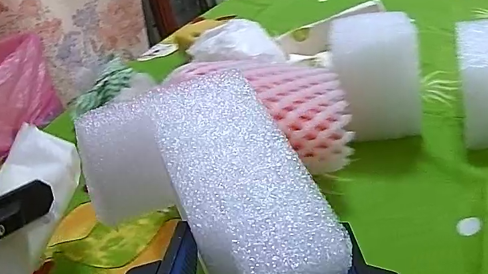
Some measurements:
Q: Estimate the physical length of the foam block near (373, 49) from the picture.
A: 7.7 cm
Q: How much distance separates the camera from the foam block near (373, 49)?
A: 22.1 cm
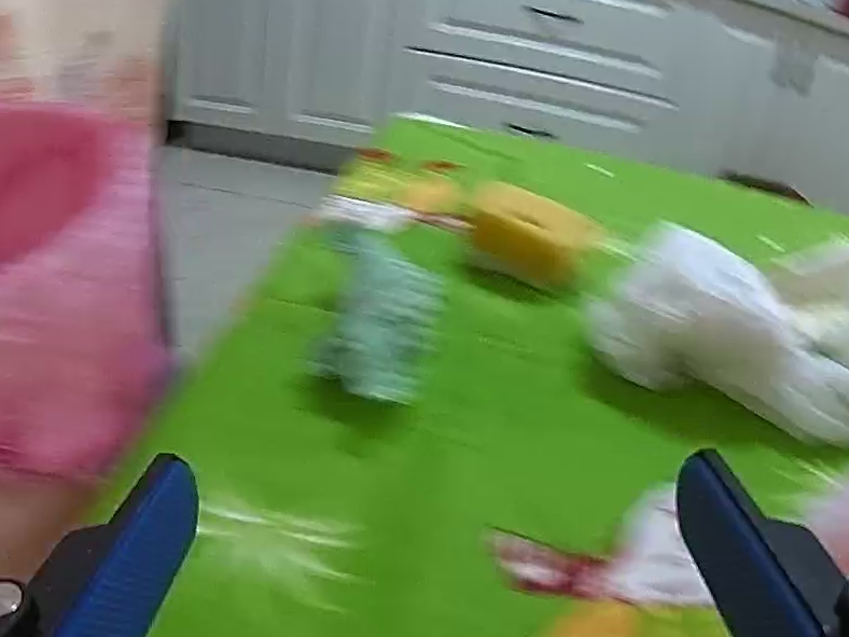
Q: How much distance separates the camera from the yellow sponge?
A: 33.0 cm
